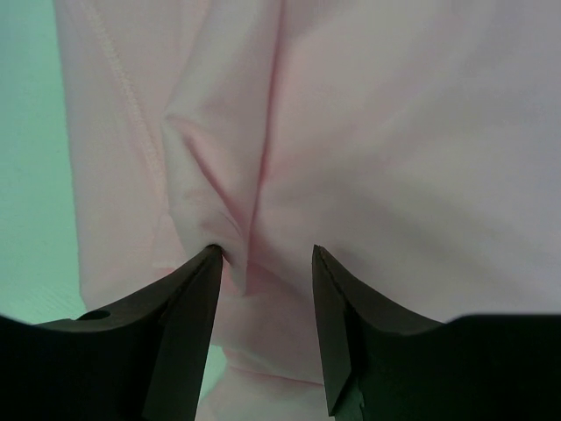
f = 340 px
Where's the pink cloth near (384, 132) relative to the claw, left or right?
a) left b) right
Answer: b)
